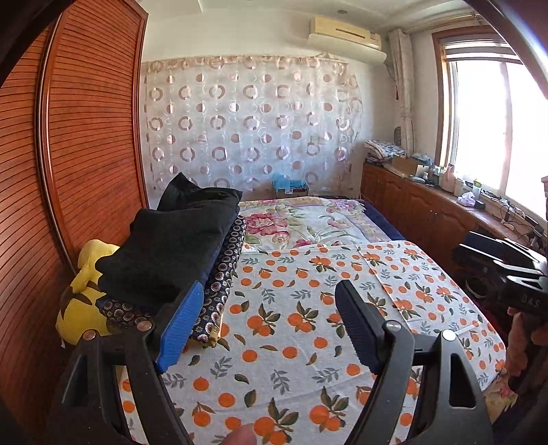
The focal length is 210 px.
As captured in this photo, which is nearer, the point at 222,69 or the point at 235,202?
the point at 235,202

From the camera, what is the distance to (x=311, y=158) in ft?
6.768

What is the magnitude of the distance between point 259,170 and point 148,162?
116.5cm

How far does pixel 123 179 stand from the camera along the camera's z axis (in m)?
0.848

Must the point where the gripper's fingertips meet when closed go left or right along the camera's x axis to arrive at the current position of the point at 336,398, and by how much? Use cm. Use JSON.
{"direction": "right", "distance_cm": 8.5}

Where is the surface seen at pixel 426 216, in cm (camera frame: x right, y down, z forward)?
(126.3, -10.7, 133.1)

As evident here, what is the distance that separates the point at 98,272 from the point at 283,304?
0.518 meters

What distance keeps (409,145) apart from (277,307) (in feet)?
7.304

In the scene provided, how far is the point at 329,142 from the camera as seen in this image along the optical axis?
1.995 meters

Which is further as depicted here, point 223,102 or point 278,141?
point 278,141

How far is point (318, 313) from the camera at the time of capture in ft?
1.076

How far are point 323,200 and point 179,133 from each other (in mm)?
1485

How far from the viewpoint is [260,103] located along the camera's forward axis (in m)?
1.764

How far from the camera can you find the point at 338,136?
1.972 metres

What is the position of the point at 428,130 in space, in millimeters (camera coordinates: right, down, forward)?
(1582, -984, 1456)

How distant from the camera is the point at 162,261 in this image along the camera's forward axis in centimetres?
25.9

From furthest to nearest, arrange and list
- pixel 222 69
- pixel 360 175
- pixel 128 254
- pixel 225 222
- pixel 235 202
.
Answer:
pixel 360 175, pixel 222 69, pixel 235 202, pixel 225 222, pixel 128 254

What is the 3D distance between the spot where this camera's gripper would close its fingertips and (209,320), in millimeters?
153

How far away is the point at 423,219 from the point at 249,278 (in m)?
1.624

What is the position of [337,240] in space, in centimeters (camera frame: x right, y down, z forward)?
(35.5, 5.4, 104.2)

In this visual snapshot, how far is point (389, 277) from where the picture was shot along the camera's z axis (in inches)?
15.64

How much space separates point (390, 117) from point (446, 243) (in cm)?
163.0

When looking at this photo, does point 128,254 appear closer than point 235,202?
Yes

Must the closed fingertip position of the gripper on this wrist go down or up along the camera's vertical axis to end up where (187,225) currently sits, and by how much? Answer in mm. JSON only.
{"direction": "up", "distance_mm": 41}

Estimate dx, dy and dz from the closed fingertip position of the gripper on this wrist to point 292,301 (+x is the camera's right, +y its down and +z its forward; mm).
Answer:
(41, 91, 223)

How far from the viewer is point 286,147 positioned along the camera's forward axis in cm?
199.6

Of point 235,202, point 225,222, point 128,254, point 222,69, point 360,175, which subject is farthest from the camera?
point 360,175
